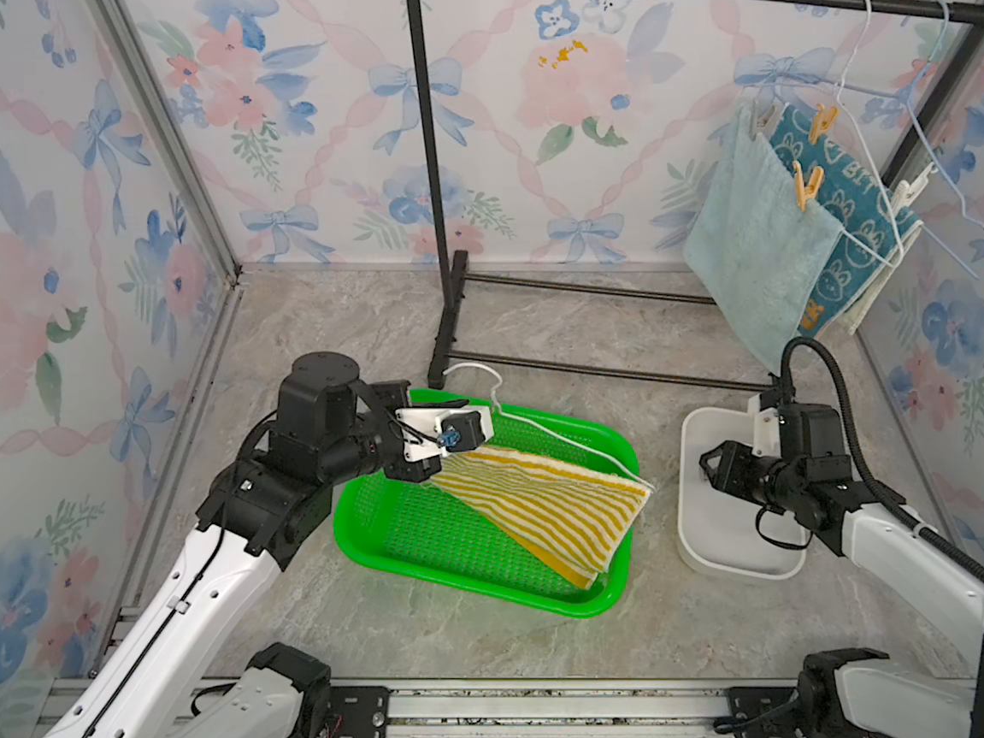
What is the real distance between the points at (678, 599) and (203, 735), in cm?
58.2
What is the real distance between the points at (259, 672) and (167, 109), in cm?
82.3
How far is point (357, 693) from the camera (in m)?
0.78
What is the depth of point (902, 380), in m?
1.10
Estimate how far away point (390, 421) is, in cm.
61.7
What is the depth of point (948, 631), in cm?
49.9
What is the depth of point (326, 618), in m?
0.84
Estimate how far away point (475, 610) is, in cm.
84.2
